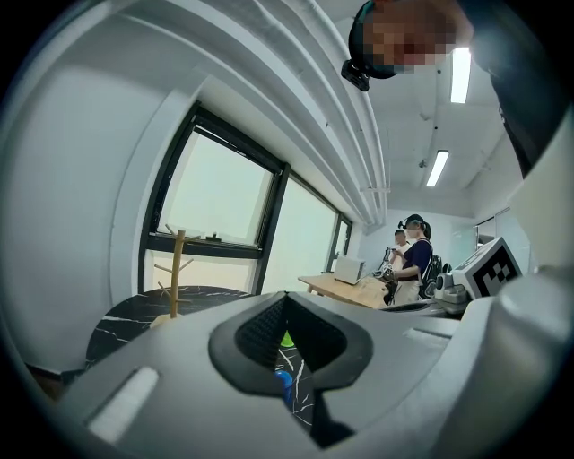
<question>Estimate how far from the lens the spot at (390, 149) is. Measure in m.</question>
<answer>The spot at (390, 149) sits about 2.260 m away.</answer>
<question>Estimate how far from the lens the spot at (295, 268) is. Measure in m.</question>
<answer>The spot at (295, 268) sits about 1.737 m away.</answer>
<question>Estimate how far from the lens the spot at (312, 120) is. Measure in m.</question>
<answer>The spot at (312, 120) sits about 0.923 m away.</answer>
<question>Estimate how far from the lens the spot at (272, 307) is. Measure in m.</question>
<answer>The spot at (272, 307) sits about 0.082 m away.</answer>
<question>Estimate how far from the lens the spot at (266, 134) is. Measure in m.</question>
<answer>The spot at (266, 134) sits about 0.889 m away.</answer>
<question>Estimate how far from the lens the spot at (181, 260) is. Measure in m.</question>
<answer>The spot at (181, 260) sits about 0.750 m away.</answer>
